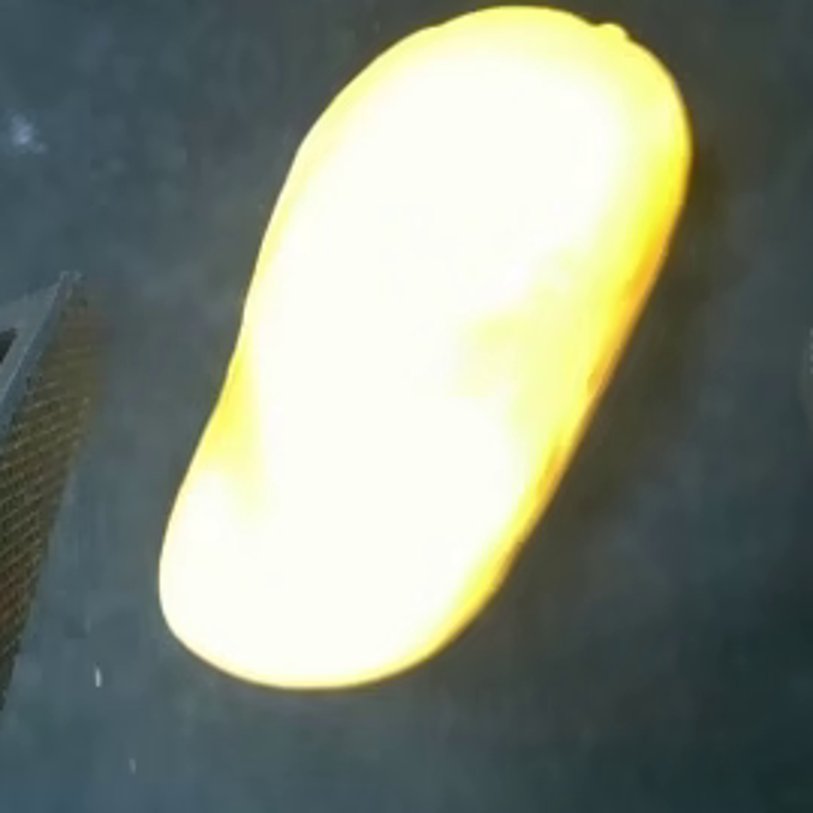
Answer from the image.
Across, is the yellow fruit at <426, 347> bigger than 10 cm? no
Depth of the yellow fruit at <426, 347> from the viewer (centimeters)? The camera is 13.4 cm from the yellow fruit at <426, 347>.
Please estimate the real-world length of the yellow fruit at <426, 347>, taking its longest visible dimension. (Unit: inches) Best guess, 4.3 in.
